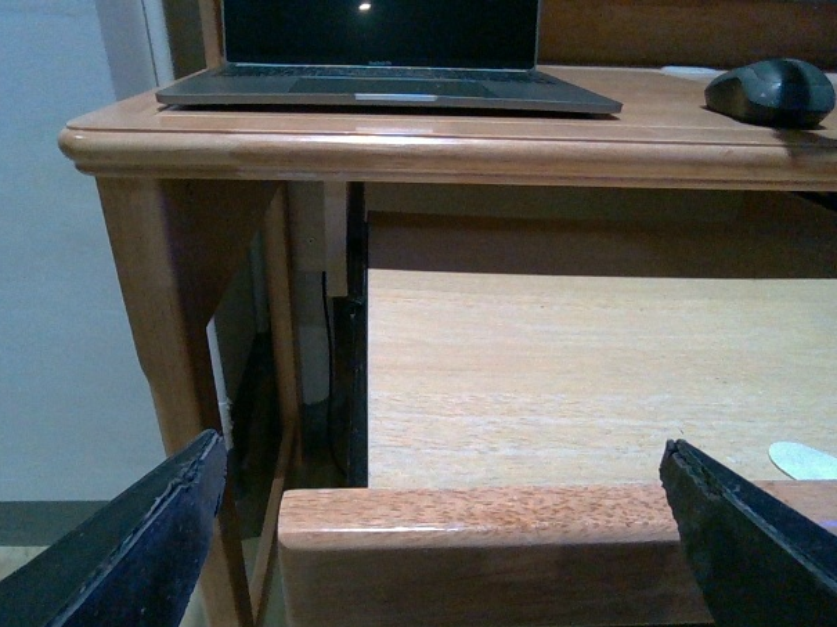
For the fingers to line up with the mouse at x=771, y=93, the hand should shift 0.24 m right.
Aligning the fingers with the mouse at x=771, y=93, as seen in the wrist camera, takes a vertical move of 0.03 m up.
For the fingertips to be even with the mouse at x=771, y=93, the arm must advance 0.31 m.
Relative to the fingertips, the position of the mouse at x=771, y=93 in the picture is higher.
